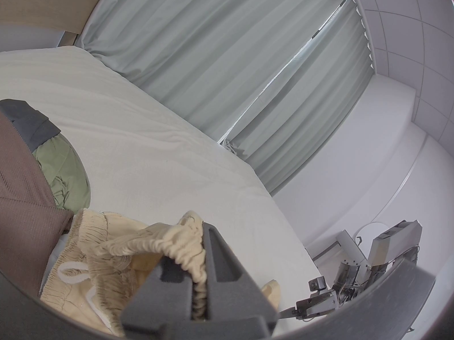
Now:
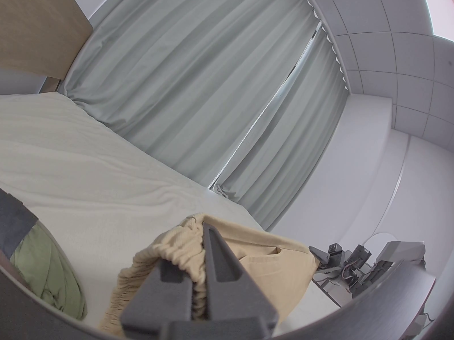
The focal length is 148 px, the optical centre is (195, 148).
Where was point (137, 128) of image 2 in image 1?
[152, 78]
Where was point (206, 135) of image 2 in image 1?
[220, 88]
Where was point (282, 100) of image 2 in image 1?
[301, 63]
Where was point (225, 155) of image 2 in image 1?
[237, 111]
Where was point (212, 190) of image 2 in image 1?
[221, 145]
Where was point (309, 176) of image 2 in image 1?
[320, 148]
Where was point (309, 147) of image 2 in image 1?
[324, 117]
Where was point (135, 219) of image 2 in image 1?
[144, 148]
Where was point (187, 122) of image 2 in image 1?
[201, 74]
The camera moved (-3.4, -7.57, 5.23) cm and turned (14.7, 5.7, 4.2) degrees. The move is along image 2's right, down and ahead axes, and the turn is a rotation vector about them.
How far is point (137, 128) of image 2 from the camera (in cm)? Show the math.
Same point in image 1: (152, 78)
Lens distortion: too large to triangulate
Depth ≈ 101.1 cm
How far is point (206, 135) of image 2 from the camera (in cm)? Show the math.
Same point in image 1: (220, 88)
Lens distortion: small
With the camera's turn undone = (220, 88) rotated by (-14.7, -5.7, -4.2) degrees = (201, 128)
Parallax in y = 128 − 135 = -7 px, too small to triangulate
Depth ≈ 118.2 cm
